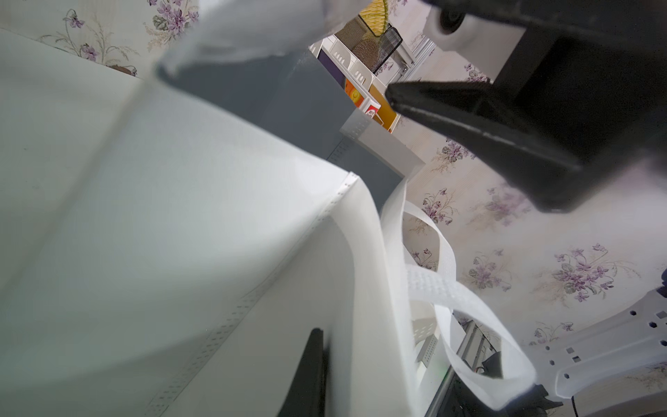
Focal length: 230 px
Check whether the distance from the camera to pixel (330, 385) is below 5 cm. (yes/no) no
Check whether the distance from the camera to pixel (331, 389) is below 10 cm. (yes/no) yes
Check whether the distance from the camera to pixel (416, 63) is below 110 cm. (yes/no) yes
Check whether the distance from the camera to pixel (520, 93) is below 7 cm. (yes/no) no
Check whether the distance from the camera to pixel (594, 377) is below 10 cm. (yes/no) no
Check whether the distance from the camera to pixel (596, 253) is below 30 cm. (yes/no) no
